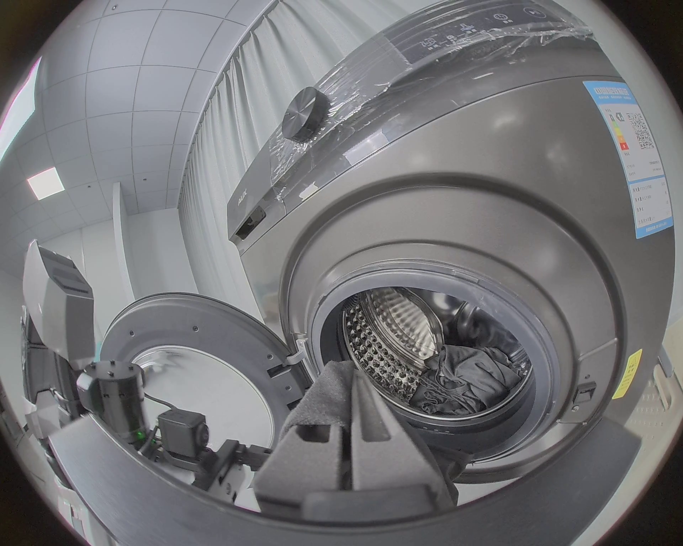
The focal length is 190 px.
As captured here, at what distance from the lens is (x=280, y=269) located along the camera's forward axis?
0.270m

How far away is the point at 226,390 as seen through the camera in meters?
0.247

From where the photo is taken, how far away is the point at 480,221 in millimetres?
110

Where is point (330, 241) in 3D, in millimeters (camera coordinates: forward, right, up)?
(206, -13, 34)

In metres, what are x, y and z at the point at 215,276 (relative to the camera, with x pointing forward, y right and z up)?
(2.124, -1.663, -0.057)

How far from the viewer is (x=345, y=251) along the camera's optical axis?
19.8cm

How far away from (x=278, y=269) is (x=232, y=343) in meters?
0.143

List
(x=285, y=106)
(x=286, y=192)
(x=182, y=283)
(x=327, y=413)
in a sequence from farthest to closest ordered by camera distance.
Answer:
(x=182, y=283)
(x=285, y=106)
(x=286, y=192)
(x=327, y=413)

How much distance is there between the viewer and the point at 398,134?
11.6 cm

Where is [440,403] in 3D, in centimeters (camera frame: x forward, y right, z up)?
(29.6, 19.7, -26.6)

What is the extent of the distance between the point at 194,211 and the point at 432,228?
10.912 feet

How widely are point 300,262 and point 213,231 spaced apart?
2.153 m

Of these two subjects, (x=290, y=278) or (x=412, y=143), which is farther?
(x=290, y=278)

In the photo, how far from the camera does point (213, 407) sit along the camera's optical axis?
237mm

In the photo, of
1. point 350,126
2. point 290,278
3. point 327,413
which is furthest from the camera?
point 290,278

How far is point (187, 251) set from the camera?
11.259 feet

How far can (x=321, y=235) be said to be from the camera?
210mm

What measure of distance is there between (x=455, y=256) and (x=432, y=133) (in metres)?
0.094

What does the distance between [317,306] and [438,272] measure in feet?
0.522

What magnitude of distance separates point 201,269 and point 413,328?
3420 mm

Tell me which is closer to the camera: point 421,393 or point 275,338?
point 275,338

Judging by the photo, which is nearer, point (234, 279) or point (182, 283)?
point (234, 279)

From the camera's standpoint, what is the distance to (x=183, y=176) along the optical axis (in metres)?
2.631
